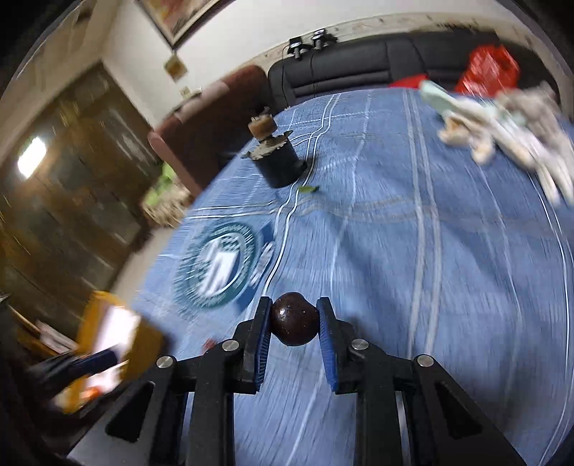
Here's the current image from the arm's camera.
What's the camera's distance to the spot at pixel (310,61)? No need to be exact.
Maybe 93 cm.
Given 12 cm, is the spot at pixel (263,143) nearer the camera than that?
No.
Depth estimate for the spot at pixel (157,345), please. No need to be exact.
Looks like 20 cm.
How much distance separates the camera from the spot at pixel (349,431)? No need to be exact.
Depth: 10 cm.
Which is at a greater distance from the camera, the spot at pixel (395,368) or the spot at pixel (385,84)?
The spot at pixel (385,84), by depth.
